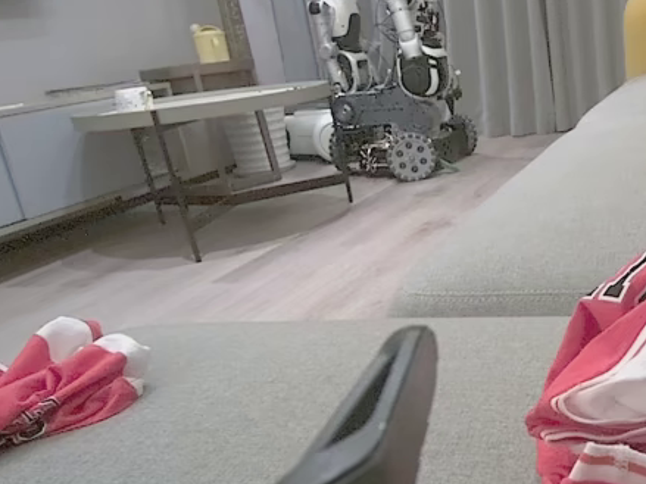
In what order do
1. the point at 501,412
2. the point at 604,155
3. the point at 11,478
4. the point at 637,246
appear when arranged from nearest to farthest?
the point at 501,412 < the point at 11,478 < the point at 637,246 < the point at 604,155

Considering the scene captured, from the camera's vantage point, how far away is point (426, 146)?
10.071 ft

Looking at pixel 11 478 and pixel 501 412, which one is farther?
pixel 11 478

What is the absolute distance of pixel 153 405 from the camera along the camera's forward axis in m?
0.54

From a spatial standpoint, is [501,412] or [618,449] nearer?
[618,449]

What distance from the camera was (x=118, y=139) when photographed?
2939mm

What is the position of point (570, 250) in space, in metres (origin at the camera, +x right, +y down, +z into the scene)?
(0.257, 0.007, 0.750)

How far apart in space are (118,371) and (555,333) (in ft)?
0.99

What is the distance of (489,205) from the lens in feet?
3.38

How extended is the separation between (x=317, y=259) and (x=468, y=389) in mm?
1778

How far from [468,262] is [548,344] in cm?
32.6

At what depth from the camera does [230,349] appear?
2.036ft

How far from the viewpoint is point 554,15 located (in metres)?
3.59

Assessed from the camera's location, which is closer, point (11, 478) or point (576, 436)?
point (576, 436)

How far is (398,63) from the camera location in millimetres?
3148

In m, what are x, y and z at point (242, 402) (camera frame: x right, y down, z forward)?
(-0.050, 0.105, 0.509)

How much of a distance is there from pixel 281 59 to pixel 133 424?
4.04 metres

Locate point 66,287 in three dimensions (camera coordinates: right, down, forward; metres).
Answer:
(-0.702, 0.138, 2.427)

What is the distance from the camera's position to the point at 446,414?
418mm

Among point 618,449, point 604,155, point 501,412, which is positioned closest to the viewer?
point 618,449

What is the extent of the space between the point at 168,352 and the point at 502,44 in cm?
346.4

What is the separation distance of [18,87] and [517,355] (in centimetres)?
286.5

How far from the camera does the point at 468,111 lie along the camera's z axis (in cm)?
393.8
